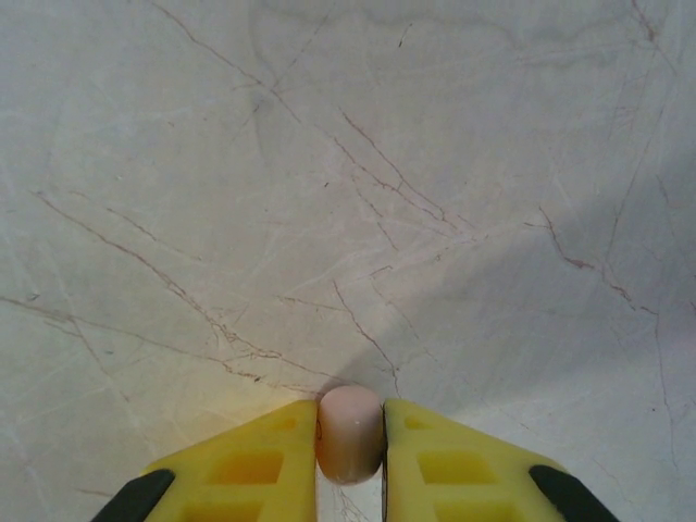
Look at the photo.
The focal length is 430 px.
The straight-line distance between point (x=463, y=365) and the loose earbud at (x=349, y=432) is 3.9 centimeters.
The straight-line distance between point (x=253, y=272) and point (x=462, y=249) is 4.6 centimeters.
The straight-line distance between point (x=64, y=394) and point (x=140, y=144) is 4.5 centimeters.
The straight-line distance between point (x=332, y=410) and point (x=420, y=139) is 5.6 centimeters.
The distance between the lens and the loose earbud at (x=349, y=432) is 8.2 centimeters.
